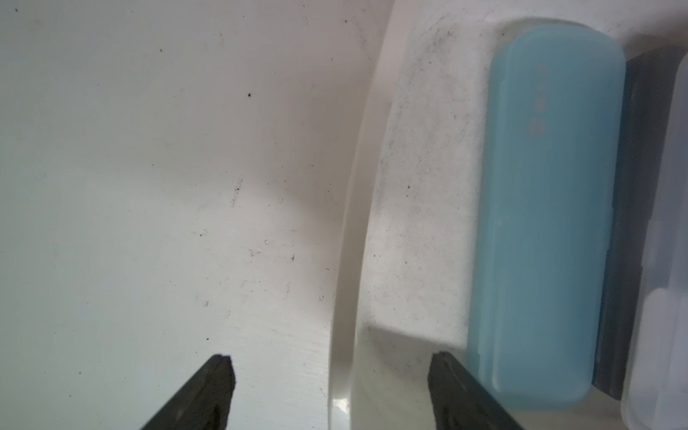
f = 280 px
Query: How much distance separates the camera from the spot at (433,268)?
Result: about 18.5cm
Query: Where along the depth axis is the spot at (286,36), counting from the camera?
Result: about 16.5cm
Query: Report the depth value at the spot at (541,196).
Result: about 17.0cm
